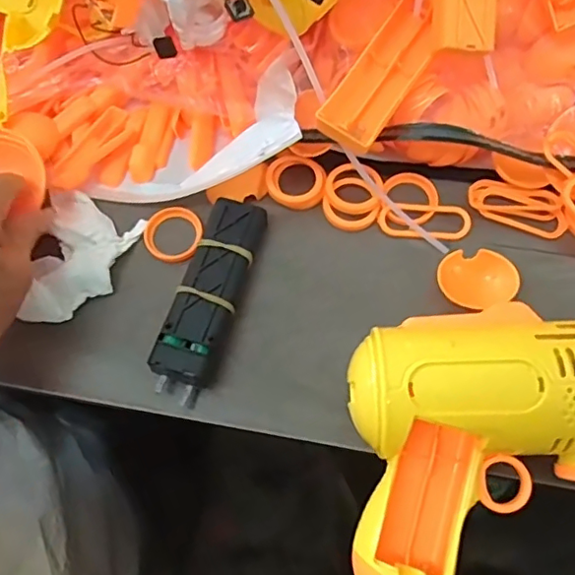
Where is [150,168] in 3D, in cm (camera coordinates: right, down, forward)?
(-8.7, -7.5, 35.9)

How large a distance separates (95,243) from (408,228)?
0.614 ft

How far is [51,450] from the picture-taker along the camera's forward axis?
39.6 centimetres

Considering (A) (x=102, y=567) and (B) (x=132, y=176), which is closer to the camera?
(B) (x=132, y=176)

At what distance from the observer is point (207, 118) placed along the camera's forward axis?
14.12 inches

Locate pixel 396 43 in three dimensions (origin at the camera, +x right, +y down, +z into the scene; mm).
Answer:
(61, -138, 320)

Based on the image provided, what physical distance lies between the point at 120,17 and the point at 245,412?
0.23 m

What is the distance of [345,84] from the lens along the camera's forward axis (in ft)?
1.02

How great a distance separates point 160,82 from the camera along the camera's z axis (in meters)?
0.35

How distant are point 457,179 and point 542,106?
62 mm

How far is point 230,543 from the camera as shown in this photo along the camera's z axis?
17.29 inches

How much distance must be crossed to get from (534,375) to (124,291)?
0.739 ft

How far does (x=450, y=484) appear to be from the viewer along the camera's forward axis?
0.26 m

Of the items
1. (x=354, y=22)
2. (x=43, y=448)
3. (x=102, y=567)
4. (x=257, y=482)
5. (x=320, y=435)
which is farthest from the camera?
(x=257, y=482)

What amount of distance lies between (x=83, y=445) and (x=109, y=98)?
27.9 cm

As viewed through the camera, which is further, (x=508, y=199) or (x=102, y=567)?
(x=102, y=567)

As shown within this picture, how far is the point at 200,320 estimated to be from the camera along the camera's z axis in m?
0.30

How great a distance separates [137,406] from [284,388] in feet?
0.27

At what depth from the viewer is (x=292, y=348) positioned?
322mm

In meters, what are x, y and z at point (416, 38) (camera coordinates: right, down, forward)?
(0.073, -0.140, 0.319)

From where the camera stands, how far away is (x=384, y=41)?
32.1 cm

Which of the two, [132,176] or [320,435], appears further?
[132,176]

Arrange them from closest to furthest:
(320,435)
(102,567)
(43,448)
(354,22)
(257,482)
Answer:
(320,435) → (354,22) → (43,448) → (102,567) → (257,482)
